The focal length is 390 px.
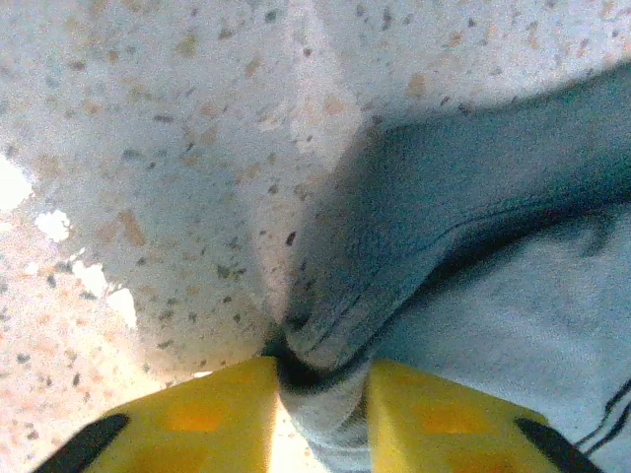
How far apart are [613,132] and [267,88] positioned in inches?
3.15

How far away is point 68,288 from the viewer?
0.07 meters

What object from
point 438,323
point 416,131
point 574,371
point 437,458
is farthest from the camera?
point 574,371

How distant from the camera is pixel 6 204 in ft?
0.21

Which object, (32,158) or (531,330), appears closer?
(32,158)

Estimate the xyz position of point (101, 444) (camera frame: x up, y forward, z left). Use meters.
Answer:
(-0.031, 0.056, 0.032)

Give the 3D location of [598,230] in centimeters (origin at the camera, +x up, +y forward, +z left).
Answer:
(0.1, 9.6, -7.2)

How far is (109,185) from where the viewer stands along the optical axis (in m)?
0.07

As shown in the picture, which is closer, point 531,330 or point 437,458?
point 437,458

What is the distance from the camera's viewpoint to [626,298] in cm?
11.3

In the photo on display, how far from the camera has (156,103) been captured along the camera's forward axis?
0.206 ft

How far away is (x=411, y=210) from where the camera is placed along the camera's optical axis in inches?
3.22

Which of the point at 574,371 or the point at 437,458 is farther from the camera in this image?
the point at 574,371

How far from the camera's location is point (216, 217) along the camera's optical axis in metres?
0.07

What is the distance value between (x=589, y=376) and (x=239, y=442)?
133 millimetres

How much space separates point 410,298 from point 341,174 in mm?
36

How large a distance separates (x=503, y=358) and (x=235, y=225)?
87 millimetres

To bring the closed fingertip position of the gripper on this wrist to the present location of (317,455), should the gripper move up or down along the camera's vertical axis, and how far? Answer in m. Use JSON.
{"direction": "down", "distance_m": 0.029}

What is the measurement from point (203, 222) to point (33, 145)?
0.097 ft

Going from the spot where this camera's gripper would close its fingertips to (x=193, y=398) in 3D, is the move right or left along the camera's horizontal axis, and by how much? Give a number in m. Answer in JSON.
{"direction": "left", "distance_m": 0.024}

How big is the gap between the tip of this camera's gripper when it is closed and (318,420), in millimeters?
11

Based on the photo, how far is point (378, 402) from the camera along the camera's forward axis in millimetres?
76

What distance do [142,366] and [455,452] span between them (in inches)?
2.60

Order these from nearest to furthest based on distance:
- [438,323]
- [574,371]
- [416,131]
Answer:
[416,131] → [438,323] → [574,371]

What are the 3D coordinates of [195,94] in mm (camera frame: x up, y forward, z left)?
(24, 64, 20)

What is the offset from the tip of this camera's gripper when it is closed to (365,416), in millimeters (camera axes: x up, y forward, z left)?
(-11, 3, -11)

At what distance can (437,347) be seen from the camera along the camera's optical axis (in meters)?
0.10
